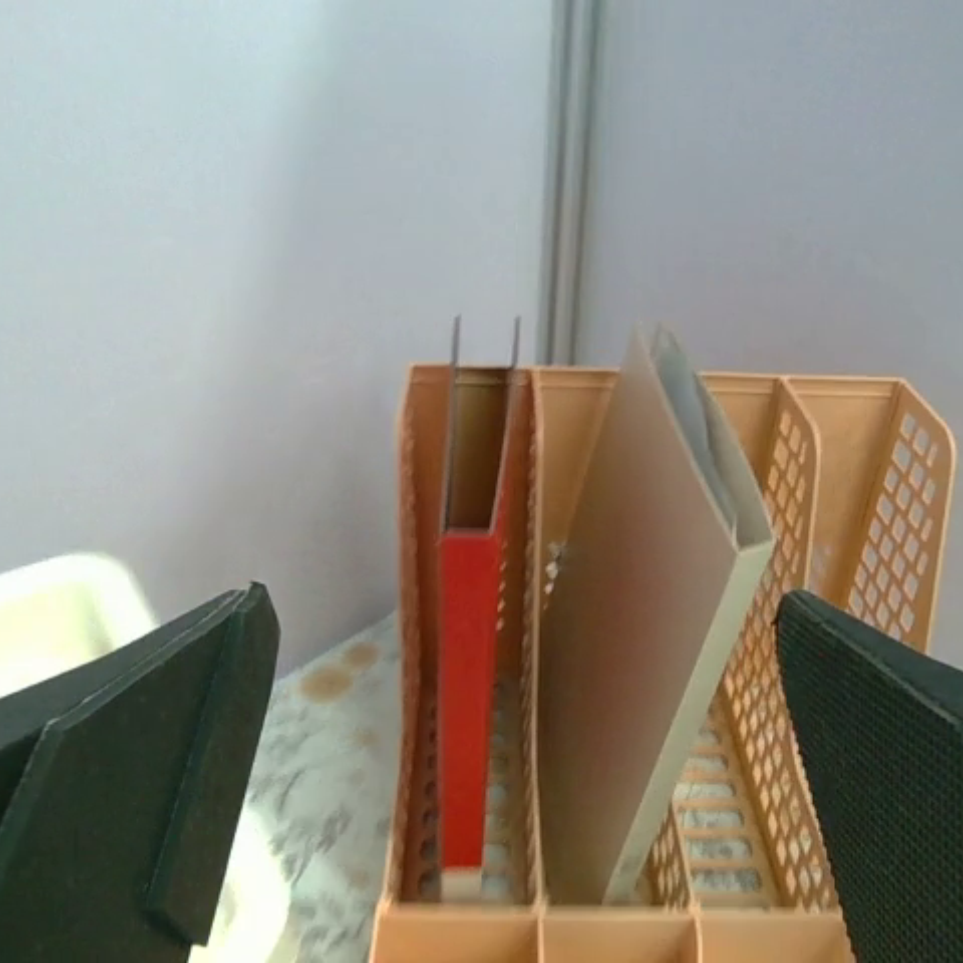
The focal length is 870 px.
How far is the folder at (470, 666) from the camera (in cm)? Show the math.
True size ≈ 30.6 cm
Endpoints: (456, 900), (488, 369)
Apparent size = sqrt((488 - 456)^2 + (900 - 369)^2) = 532 px
Distance = focal length * true size / apparent size = 870 * 30.6 / 532 = 50.0 cm
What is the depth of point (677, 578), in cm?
39.2
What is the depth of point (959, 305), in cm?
56.9
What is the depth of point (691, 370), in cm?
47.4
